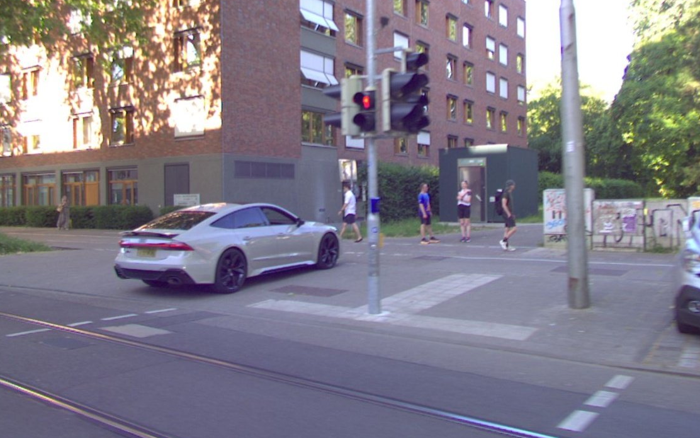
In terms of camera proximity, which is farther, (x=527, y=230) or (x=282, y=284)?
(x=527, y=230)

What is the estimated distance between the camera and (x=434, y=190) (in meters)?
27.1

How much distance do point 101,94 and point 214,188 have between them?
957 cm

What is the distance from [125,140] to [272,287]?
2308 cm

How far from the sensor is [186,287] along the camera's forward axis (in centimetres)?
960

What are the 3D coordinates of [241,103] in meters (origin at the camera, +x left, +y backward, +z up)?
(5.03, -28.69, 5.16)

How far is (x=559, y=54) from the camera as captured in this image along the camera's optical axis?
842 centimetres

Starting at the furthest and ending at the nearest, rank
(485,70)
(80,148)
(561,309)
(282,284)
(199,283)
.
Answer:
(485,70) → (80,148) → (282,284) → (199,283) → (561,309)

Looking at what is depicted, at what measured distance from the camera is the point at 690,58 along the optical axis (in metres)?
37.3

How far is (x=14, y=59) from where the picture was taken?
3655cm

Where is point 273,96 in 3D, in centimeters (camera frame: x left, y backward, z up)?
(379, -3061, 586)

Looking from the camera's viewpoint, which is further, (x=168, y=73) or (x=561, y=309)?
(x=168, y=73)

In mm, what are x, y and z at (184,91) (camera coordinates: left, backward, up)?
(7727, -28815, 5775)

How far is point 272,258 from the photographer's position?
1119 cm

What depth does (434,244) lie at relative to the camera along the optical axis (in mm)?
18147

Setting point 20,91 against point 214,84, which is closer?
point 214,84

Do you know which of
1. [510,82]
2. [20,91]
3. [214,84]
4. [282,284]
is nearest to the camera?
[282,284]

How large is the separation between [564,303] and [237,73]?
2255cm

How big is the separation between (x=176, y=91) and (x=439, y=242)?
16543mm

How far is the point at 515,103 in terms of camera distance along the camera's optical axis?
61.3m

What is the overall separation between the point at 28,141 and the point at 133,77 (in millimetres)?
9811

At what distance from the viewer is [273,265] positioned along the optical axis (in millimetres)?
11222

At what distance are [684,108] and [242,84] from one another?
2367 centimetres
